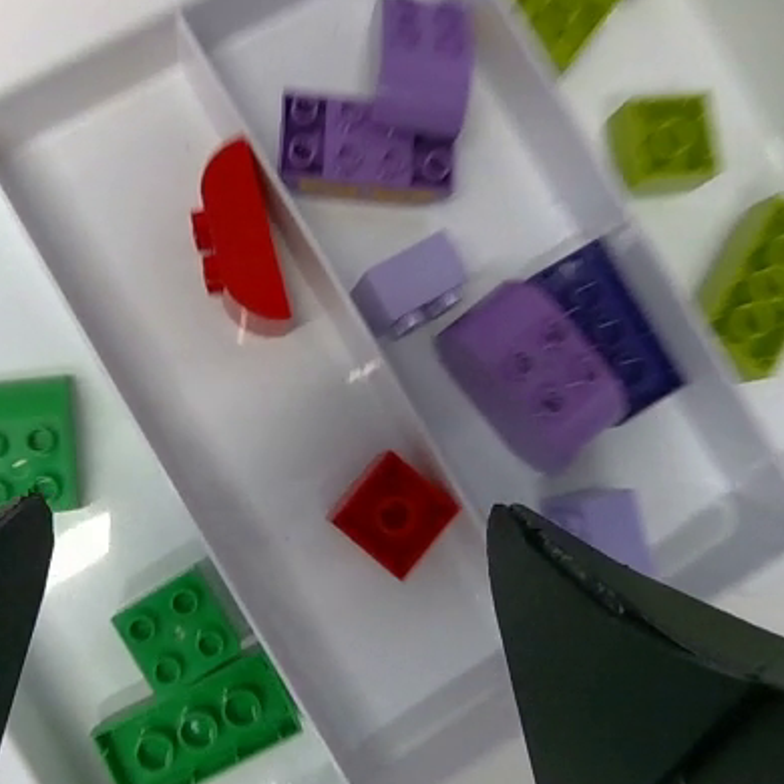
If the image were mirrored left to right before planning, on which side, left or right, would the small light purple brick at <517, 356> appear? Left.
Once the image is turned upside down by a half-turn rotation, is the red lego at <393, 511> on the right or left of the small light purple brick at <517, 356>? Right.
